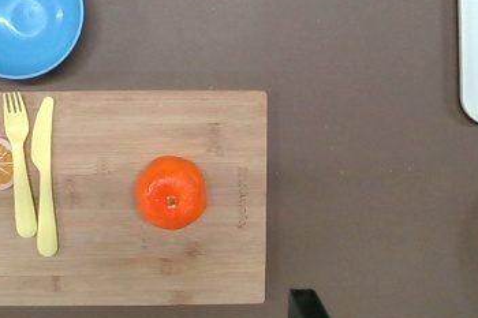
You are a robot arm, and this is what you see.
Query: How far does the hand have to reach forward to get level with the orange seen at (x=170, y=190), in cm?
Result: About 35.3 cm along the axis.
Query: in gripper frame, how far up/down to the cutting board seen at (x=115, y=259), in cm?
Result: The up/down offset of the cutting board seen at (x=115, y=259) from the tool axis, in the gripper frame, is 14.8 cm down.
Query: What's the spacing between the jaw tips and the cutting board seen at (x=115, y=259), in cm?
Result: The cutting board seen at (x=115, y=259) is 43.3 cm away.
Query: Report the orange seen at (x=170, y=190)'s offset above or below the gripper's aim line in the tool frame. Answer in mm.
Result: The up/down offset of the orange seen at (x=170, y=190) from the tool axis, in the gripper's frame, is 56 mm down.
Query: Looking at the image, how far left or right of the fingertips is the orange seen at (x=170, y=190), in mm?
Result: For the orange seen at (x=170, y=190): 13 mm to the right.
